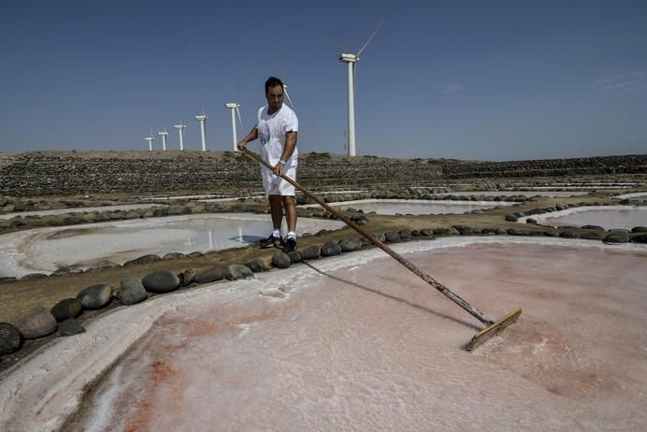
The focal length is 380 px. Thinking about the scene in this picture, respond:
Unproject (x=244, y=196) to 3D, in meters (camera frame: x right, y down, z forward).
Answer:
(-3.05, -0.74, 14.53)

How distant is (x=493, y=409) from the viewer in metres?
1.40

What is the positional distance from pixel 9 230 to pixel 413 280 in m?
6.74

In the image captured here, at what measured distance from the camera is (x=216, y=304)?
102 inches

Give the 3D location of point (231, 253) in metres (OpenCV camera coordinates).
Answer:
(-1.00, 0.41, 4.09)

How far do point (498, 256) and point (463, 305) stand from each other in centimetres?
176

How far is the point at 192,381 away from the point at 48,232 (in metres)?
6.20

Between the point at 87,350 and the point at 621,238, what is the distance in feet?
16.4

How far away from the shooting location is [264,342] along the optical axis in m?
1.99

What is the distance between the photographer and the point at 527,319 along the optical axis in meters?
2.17

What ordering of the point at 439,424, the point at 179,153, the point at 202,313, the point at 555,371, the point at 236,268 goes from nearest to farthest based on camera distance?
the point at 439,424 → the point at 555,371 → the point at 202,313 → the point at 236,268 → the point at 179,153

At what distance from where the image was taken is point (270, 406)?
1.45 metres

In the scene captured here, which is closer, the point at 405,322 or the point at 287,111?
the point at 405,322

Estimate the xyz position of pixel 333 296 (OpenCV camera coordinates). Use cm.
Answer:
(7, 57, 266)

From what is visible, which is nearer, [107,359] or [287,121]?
[107,359]

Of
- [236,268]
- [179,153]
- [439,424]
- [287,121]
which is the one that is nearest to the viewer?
[439,424]

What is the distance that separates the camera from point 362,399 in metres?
1.47

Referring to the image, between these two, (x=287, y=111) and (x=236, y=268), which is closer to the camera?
(x=236, y=268)

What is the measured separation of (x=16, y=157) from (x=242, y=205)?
16.3 meters

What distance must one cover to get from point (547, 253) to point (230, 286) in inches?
122

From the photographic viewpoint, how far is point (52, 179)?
1870 cm

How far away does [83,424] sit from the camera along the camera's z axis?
1.39m

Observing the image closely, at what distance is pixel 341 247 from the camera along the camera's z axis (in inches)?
160
